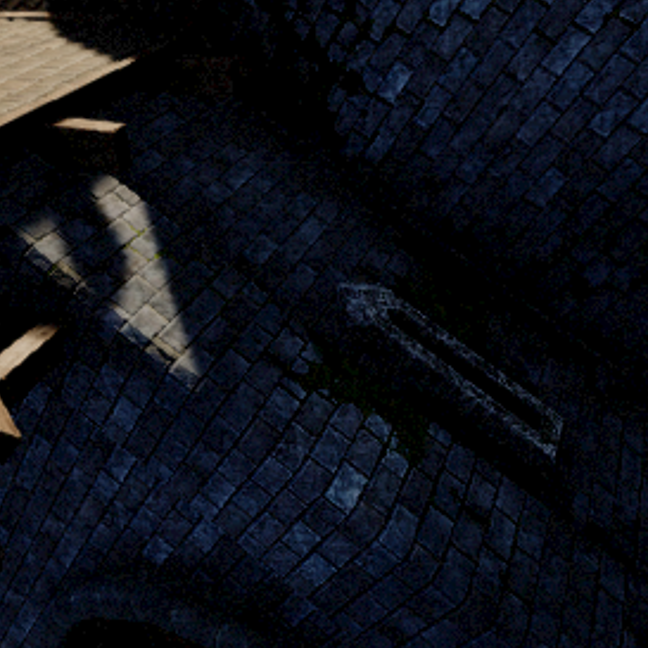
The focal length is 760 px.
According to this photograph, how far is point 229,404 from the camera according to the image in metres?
4.52

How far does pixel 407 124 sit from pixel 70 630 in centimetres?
492

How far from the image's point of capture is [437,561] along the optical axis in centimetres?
458

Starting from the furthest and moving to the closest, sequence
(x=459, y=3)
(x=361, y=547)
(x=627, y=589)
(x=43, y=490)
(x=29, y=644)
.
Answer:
1. (x=29, y=644)
2. (x=43, y=490)
3. (x=459, y=3)
4. (x=627, y=589)
5. (x=361, y=547)

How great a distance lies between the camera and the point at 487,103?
5.93m

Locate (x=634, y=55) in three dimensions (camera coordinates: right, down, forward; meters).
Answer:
(2.22, -1.94, 5.32)

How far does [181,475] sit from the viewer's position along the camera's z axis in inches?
197

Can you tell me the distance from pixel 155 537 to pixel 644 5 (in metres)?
5.04

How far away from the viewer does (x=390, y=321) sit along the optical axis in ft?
18.9

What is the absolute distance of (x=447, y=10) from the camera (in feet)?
18.4

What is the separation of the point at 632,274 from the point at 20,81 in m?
5.03

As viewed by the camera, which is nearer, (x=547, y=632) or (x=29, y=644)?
(x=547, y=632)

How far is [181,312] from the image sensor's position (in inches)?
186

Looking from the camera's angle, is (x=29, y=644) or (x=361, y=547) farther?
(x=29, y=644)

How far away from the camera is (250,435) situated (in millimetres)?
4509

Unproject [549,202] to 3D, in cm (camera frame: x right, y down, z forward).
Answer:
(183, -102, 623)

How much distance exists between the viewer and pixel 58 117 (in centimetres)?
482

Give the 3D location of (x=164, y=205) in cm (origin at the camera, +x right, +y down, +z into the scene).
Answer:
(-119, -90, 552)

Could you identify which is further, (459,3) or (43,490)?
(43,490)

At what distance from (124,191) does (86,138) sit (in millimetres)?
519

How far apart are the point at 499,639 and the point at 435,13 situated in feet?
13.9

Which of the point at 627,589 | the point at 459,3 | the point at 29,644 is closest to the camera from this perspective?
the point at 627,589

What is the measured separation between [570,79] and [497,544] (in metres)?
3.28
